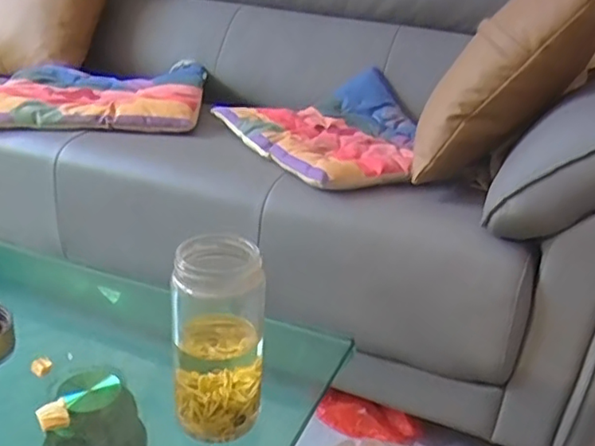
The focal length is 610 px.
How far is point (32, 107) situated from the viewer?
3.692 ft

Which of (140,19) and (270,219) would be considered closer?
(270,219)

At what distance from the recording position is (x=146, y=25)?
1.455 meters

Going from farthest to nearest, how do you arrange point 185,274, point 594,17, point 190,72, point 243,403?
point 190,72 > point 594,17 > point 243,403 > point 185,274

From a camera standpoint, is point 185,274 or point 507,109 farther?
point 507,109

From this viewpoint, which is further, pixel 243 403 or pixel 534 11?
pixel 534 11

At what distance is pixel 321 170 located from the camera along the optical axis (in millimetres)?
915

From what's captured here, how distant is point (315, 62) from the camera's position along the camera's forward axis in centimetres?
127.7

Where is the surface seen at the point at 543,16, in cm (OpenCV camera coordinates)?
(31.3, -26.3, 77.3)

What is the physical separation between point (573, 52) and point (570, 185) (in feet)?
0.598

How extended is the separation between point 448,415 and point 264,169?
499 millimetres

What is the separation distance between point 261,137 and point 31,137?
43.5 centimetres

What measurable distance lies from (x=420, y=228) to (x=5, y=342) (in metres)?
0.523

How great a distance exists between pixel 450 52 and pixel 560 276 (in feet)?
1.823

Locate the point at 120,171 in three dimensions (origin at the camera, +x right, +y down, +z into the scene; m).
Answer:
(-0.285, -0.083, 0.989)

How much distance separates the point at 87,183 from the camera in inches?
39.99

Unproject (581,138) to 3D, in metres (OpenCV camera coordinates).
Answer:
(0.373, -0.110, 0.798)

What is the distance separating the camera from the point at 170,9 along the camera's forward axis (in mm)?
1414

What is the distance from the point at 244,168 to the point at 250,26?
46.2 centimetres

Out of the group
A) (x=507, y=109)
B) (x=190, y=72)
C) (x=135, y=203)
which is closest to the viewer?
(x=507, y=109)

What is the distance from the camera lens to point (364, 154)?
40.55 inches

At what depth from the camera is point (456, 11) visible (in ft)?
3.980

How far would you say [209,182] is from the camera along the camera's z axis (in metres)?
0.962
